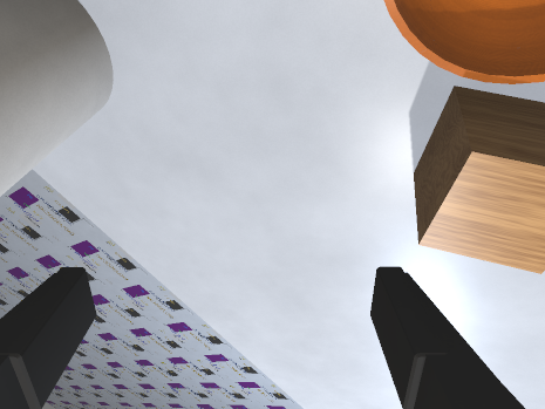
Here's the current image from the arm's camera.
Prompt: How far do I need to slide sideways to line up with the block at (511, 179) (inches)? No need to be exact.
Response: Close to 4 in right.

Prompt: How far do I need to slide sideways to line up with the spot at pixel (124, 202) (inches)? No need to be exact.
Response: Close to 4 in left.

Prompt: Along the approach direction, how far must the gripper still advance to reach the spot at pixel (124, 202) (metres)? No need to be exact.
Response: Estimated 0.18 m.

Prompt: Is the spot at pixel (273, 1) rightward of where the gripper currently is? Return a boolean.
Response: true

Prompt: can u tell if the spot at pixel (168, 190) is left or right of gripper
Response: My answer: left.

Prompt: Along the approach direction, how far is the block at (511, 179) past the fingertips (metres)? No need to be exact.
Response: Still 0.05 m.

